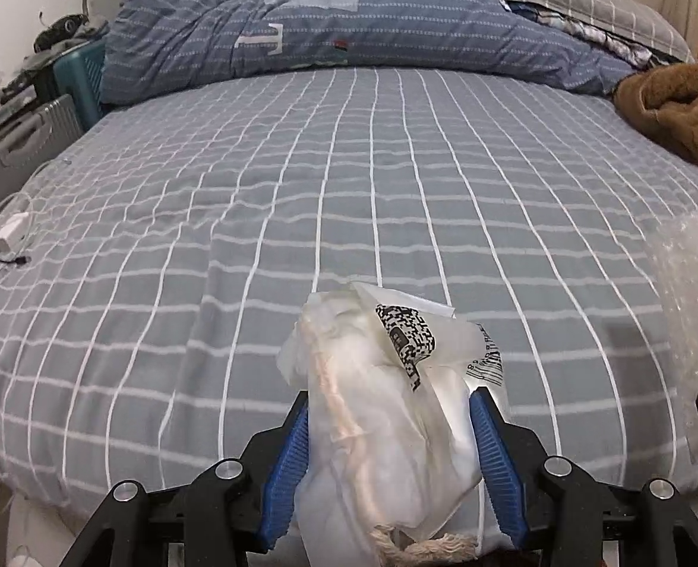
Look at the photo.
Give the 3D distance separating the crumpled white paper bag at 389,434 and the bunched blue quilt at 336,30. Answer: 0.914 metres or so.
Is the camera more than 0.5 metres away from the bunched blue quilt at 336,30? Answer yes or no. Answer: yes
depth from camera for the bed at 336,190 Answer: 0.360 metres.
